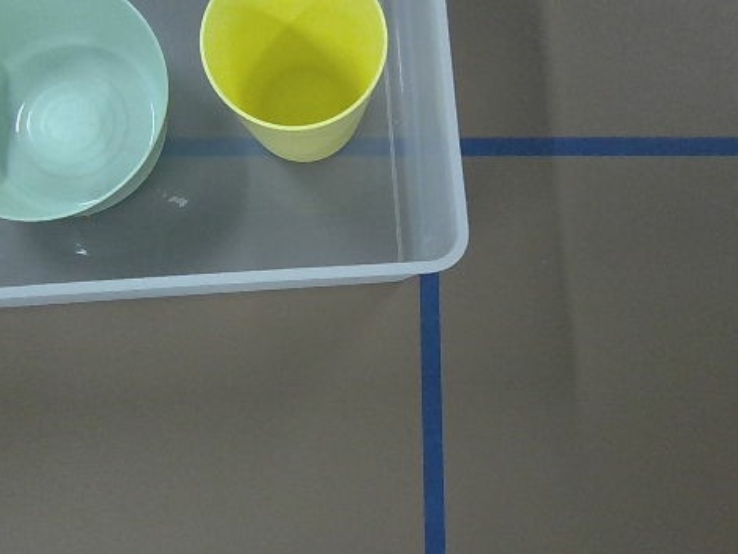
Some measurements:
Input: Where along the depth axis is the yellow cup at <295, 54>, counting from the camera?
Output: 372 mm
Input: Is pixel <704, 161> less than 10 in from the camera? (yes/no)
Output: no
